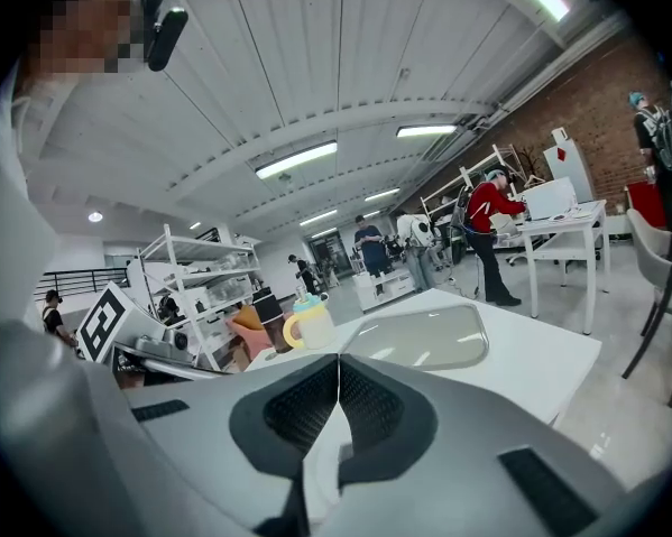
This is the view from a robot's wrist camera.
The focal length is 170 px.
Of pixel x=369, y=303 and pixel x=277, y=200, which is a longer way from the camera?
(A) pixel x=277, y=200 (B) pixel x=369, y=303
(A)
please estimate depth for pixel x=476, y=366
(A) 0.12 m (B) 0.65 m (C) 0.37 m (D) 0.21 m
(D)
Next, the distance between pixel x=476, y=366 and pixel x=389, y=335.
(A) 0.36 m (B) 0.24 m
(B)
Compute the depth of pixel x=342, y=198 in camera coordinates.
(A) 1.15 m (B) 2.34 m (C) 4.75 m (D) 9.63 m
(C)
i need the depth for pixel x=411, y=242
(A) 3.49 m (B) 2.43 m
(B)
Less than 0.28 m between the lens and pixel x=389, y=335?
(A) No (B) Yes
(A)
